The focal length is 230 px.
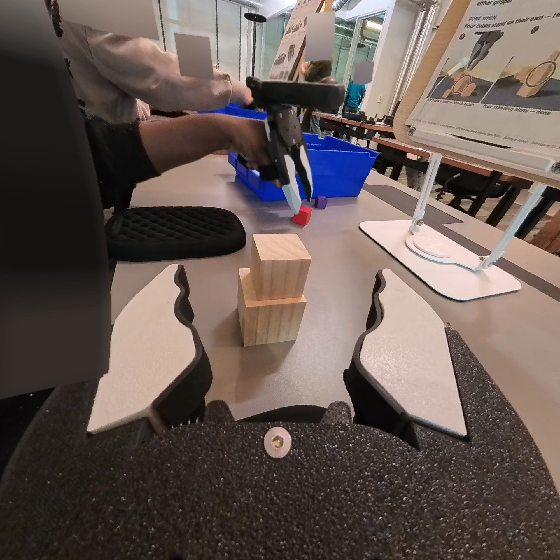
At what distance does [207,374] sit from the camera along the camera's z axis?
0.077 meters

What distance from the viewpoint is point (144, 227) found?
1.023 ft

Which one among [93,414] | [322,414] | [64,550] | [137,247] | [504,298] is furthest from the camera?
[504,298]

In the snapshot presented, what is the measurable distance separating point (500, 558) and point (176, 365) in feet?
0.245

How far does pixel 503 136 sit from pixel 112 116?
3.019ft

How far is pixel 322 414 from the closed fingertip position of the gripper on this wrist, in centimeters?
11.0

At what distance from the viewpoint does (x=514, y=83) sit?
268mm

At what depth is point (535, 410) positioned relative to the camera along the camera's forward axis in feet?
0.652

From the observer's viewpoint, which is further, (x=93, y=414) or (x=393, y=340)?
(x=393, y=340)

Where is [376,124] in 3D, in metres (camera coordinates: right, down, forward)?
(0.959, -1.550, 2.336)

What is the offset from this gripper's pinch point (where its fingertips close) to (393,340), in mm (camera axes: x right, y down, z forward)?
(38, 30, -65)

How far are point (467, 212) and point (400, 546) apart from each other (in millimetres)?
1813

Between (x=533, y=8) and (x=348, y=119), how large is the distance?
105.84 inches

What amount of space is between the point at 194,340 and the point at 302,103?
0.348m

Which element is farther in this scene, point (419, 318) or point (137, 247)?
point (137, 247)

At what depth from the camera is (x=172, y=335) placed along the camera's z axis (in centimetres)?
7.9

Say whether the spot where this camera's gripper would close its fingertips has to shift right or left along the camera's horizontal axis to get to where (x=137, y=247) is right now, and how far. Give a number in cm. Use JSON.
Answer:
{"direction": "left", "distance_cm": 16.9}

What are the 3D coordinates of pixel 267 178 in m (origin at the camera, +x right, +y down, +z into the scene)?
(-0.021, -0.165, 0.380)

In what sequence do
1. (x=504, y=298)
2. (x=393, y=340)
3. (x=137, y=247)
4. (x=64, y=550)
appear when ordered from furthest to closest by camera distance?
(x=504, y=298) > (x=137, y=247) > (x=393, y=340) > (x=64, y=550)

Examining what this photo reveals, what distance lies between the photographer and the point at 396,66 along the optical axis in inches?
185.06

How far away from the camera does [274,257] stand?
0.550 feet

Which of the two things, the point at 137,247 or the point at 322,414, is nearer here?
the point at 322,414

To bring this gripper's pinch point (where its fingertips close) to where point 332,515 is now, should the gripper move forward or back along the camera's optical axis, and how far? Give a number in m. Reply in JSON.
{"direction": "back", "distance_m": 0.103}

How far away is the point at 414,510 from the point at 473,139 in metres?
0.402

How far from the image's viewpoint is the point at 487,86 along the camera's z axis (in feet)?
0.949

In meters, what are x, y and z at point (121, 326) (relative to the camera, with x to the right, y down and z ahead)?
(-0.055, 0.016, 0.082)

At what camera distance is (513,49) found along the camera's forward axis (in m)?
0.270
